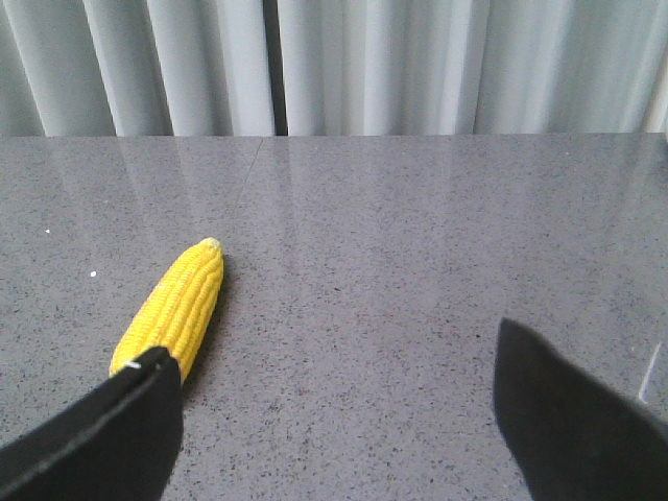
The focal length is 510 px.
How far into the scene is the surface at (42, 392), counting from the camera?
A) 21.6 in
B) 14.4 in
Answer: B) 14.4 in
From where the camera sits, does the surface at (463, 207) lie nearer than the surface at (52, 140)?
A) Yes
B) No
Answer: A) Yes
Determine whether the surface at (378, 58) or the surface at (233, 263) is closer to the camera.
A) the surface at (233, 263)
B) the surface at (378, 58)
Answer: A) the surface at (233, 263)
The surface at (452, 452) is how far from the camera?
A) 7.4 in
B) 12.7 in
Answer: B) 12.7 in
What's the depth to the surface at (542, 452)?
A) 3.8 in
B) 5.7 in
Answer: A) 3.8 in
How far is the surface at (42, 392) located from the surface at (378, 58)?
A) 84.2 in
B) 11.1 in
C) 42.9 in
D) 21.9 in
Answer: D) 21.9 in
